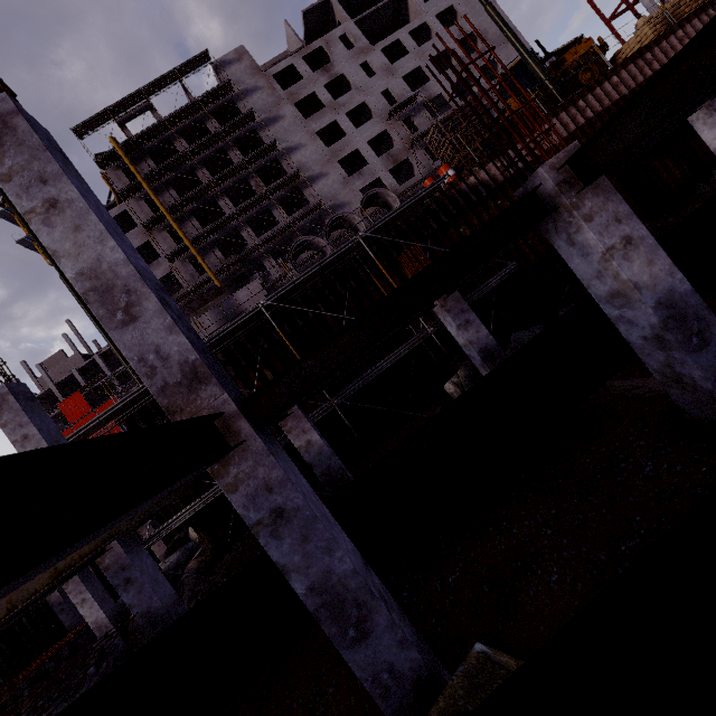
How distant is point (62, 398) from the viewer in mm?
57312

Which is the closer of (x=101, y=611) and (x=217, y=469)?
(x=217, y=469)

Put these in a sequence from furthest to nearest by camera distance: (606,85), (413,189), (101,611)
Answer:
1. (413,189)
2. (606,85)
3. (101,611)

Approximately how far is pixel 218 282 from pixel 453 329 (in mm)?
30390

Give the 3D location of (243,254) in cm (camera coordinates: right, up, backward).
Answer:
(-1141, 1030, -3562)

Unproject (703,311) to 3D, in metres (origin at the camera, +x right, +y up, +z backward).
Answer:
(4.06, 0.55, -4.21)

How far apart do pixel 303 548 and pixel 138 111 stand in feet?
163

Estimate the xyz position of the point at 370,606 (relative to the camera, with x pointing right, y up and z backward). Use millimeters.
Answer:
(131, -2530, -3639)

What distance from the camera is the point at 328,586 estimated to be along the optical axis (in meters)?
3.62

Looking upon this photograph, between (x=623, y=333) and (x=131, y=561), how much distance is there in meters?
10.5

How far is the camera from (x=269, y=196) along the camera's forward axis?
37625 mm

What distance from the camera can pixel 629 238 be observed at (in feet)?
13.9

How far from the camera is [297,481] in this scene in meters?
3.87

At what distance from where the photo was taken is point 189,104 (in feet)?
120

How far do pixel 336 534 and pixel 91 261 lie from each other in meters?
3.87

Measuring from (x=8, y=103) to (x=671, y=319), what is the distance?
7.73 meters

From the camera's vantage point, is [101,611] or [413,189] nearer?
[101,611]

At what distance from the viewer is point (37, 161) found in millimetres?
3783

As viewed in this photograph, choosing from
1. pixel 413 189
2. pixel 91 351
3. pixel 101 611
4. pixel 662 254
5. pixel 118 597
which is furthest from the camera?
pixel 91 351

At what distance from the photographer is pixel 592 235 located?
4.20 meters

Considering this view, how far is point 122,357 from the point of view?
1341 centimetres

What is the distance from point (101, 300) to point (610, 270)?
5.73 meters

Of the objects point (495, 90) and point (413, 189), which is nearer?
point (495, 90)
